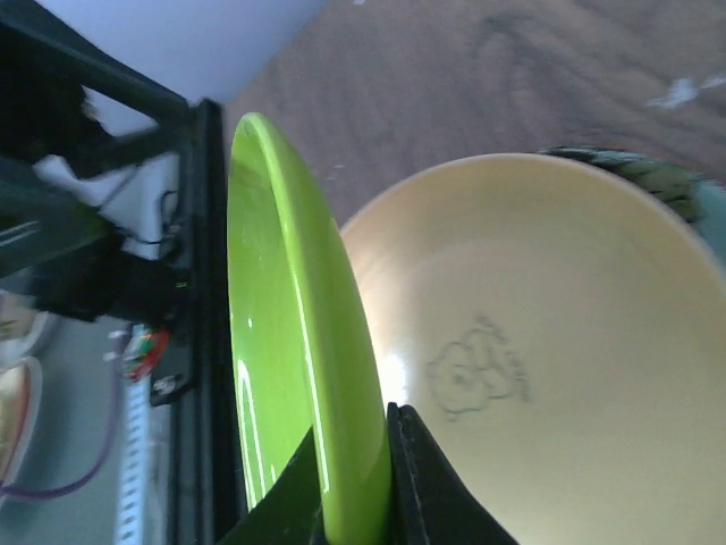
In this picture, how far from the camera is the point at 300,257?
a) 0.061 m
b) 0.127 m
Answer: a
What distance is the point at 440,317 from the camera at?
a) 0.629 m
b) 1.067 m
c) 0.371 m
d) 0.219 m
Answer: d
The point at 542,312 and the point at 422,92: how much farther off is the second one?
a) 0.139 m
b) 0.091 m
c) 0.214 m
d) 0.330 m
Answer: a
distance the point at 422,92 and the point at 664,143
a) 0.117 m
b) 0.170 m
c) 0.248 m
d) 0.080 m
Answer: b
